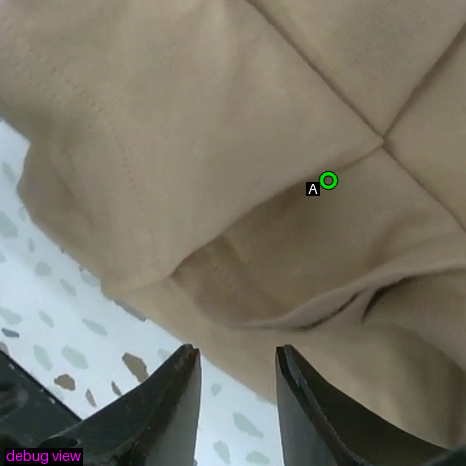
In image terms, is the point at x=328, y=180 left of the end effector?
No.
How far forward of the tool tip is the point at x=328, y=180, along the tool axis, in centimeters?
2.6 cm.
